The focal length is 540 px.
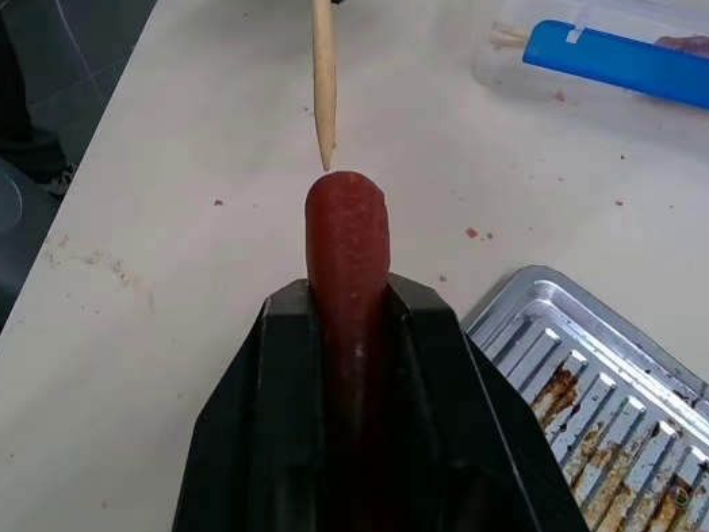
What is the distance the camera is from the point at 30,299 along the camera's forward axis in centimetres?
16.9

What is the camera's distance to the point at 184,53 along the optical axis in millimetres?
242

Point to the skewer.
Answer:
(321, 73)

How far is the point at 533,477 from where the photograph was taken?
0.202 feet

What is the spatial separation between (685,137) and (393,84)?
0.503 feet

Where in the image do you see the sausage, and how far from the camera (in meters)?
[347,234], 0.089 meters

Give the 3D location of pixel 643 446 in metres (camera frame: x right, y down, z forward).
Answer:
(0.099, 0.062, 0.190)

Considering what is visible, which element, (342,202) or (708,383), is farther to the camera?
(708,383)

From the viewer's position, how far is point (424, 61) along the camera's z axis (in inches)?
10.85

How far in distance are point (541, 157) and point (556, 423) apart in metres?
0.12

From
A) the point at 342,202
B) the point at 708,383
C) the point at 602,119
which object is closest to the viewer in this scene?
the point at 342,202

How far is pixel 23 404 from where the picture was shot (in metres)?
0.15

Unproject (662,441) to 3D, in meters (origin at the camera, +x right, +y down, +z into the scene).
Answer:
(0.106, 0.061, 0.192)

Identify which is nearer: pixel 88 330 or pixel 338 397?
pixel 338 397

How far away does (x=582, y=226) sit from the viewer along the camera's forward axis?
239 mm

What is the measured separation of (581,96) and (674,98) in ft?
0.14

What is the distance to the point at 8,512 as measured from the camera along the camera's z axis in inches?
5.44

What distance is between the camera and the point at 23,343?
0.531 ft
